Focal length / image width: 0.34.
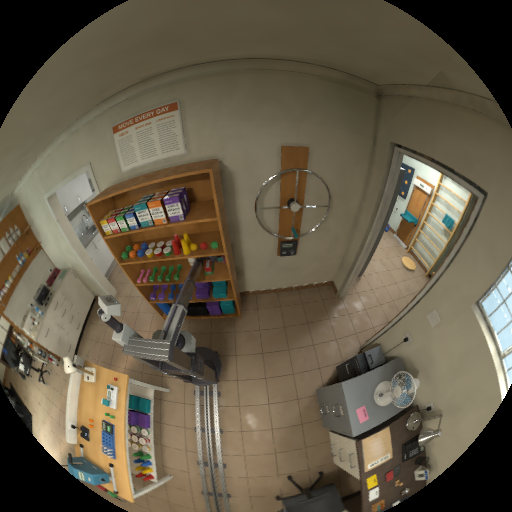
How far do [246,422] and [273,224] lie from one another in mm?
2044

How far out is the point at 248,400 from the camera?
134.7cm

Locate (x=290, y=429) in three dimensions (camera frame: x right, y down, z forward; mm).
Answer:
(345, 1734, 1072)

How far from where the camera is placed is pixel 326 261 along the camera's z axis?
204.9 cm

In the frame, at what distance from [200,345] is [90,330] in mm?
2132

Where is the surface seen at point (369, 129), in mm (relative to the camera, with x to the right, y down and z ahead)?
(983, -1096, 976)

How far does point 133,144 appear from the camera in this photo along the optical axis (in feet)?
2.989

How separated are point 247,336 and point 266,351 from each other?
29.6 cm

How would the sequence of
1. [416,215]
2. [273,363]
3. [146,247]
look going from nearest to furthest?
[146,247] < [273,363] < [416,215]

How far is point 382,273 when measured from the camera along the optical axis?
2.487 meters

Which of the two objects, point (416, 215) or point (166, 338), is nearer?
point (166, 338)

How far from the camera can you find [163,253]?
1.369 m

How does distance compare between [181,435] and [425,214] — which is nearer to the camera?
[181,435]

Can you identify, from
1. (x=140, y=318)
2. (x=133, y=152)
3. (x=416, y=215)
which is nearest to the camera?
(x=133, y=152)

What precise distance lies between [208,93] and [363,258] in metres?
2.126

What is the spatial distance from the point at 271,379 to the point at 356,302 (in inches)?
61.97

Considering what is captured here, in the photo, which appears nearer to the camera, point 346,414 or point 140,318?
point 346,414

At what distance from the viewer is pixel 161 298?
1742mm

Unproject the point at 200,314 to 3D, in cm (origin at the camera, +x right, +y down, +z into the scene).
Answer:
(-70.3, 74.1, 202.2)

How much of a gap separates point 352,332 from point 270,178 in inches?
79.84

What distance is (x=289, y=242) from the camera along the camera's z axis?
1.708 meters

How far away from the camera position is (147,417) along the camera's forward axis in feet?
2.803

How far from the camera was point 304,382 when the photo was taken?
1.459 metres
